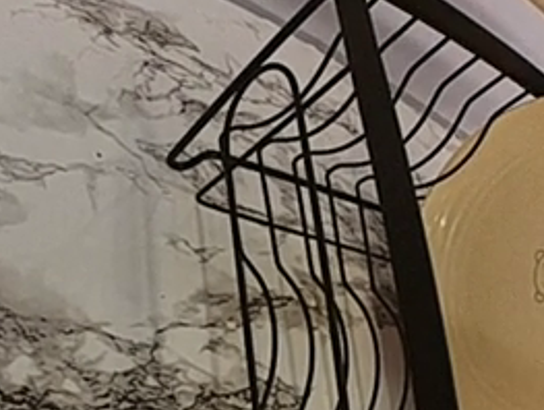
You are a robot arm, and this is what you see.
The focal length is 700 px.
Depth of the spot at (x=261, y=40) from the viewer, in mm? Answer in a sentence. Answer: From the viewpoint of this photo, the spot at (x=261, y=40) is 494 mm away.
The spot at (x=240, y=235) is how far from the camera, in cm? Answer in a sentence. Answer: The spot at (x=240, y=235) is at a depth of 38.8 cm.
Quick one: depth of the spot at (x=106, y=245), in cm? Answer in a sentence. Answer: The distance from the camera to the spot at (x=106, y=245) is 32.8 cm.
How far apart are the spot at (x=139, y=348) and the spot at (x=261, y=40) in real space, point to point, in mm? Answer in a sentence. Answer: The actual distance between the spot at (x=139, y=348) and the spot at (x=261, y=40) is close to 264 mm.
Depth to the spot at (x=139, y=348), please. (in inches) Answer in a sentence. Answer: The distance from the camera to the spot at (x=139, y=348) is 12.3 in.
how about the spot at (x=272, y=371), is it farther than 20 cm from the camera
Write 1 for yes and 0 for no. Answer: 1
